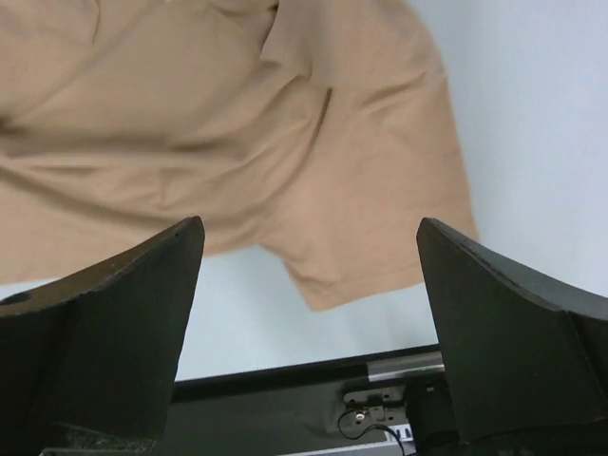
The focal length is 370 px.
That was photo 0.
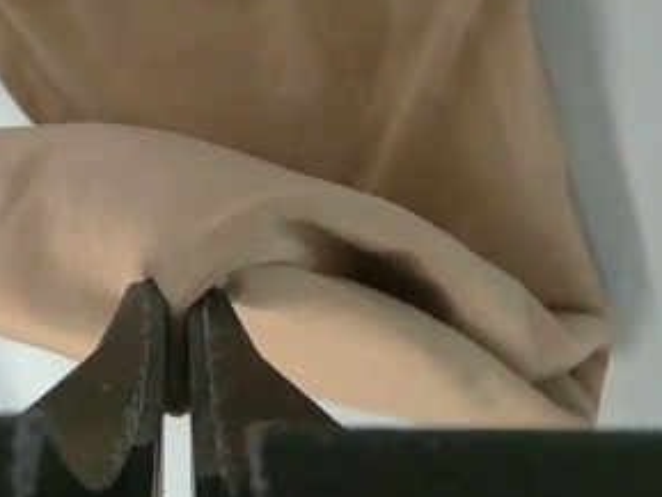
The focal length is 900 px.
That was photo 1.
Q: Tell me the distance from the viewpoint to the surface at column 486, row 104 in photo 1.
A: I'd say 0.249 meters.
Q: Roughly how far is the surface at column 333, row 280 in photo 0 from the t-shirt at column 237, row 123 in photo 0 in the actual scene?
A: About 0.173 meters apart.
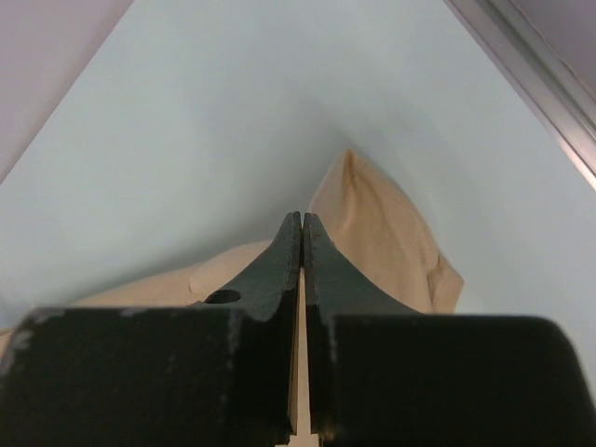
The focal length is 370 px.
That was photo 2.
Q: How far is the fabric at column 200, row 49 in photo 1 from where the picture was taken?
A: It's roughly 0.281 meters from the lens.
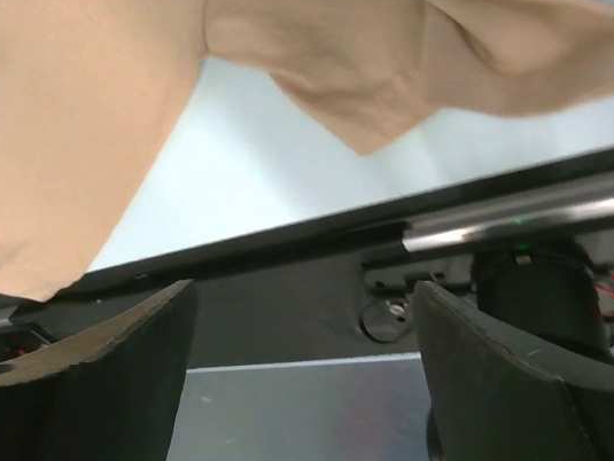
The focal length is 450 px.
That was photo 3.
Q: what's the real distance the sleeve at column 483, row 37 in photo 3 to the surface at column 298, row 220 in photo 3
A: approx 0.159 meters
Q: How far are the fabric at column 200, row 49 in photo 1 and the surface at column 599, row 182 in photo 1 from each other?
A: I get 0.127 meters.
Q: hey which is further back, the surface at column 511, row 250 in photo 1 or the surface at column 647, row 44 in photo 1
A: The farther one is the surface at column 511, row 250 in photo 1.
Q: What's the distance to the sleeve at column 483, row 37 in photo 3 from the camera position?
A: I'd estimate 0.206 meters.
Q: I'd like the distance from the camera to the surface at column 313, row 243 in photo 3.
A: Looks like 0.321 meters.
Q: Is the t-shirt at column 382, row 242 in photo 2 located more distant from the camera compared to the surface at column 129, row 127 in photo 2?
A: no
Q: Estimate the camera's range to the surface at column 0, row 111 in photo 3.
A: Close to 0.294 meters.
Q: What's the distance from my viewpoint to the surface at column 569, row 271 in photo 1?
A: It's about 0.274 meters away.
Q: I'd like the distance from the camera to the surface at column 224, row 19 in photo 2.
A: It's about 0.427 meters away.
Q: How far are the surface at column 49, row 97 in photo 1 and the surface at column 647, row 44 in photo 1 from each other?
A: They're about 0.208 meters apart.
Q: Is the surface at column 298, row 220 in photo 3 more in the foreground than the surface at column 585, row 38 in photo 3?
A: no
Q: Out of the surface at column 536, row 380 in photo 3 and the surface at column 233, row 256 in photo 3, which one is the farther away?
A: I'd go with the surface at column 233, row 256 in photo 3.
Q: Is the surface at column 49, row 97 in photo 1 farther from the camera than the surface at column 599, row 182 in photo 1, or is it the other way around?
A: The surface at column 49, row 97 in photo 1 is farther.
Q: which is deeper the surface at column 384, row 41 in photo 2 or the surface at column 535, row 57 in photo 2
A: The surface at column 384, row 41 in photo 2 is farther.
